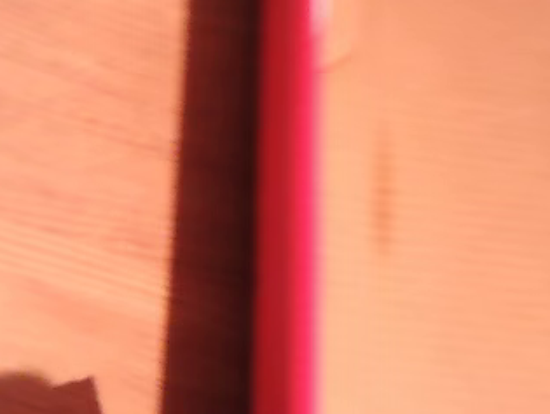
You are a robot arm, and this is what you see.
### i need the depth for pixel x=336, y=322
[A] 21.9cm
[B] 41.5cm
A

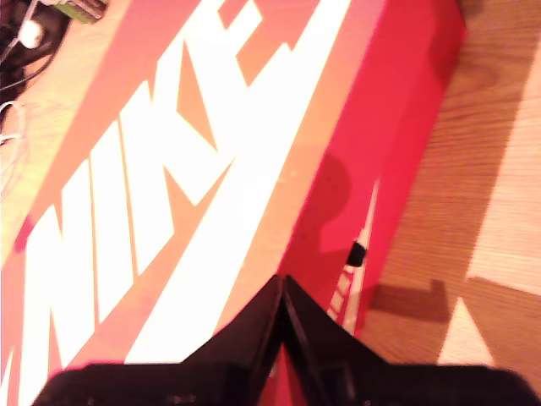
### i need the depth for pixel x=471, y=145
[A] 15.2cm
[B] 6.8cm
[C] 22.8cm
[D] 10.2cm
C

